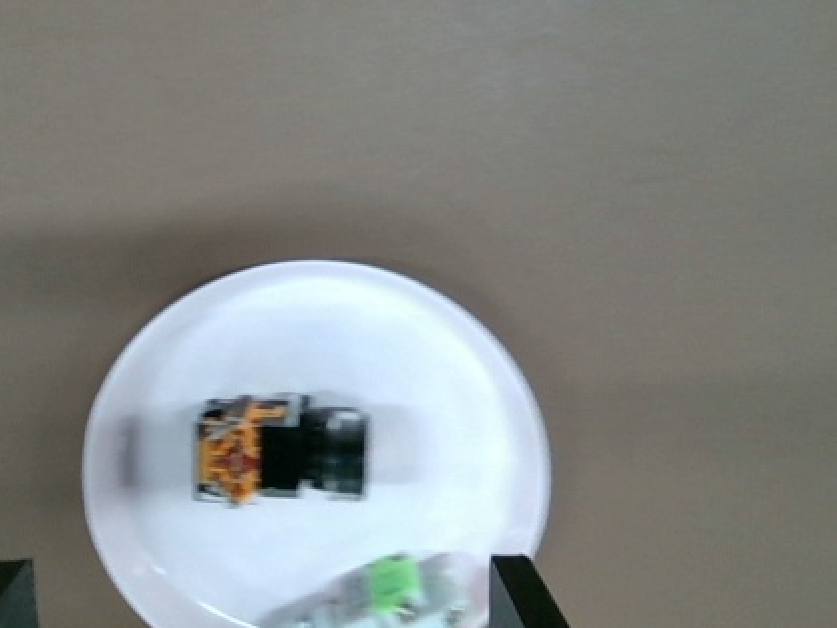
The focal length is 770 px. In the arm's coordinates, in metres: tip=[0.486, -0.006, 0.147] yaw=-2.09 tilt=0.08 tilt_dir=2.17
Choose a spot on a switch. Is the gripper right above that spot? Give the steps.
Switch: at (279, 450)
Going straight down, the gripper lands at: (294, 372)
Error right in the image ≈ -0.004 m
Error up in the image ≈ -0.023 m
Image right, in the arm's axes = (cos(yaw), sin(yaw)) = (cos(-2.09), sin(-2.09)) = (-0.496, -0.868)
Image up, in the arm's axes = (-sin(yaw), cos(yaw)) = (0.868, -0.496)
Move = error right × image right + error up × image up = -0.004 × (-0.496, -0.868) + (-0.023) × (0.868, -0.496) = (-0.018, 0.015) m
Target = tip + move = (0.486, -0.006) + (-0.018, 0.015) = (0.468, 0.009) m
Length of the move = √((-0.018)² + 0.015²) = 0.023 m
Lined up (within 0.02 m)? 0.023 ≥ 0.02, so no
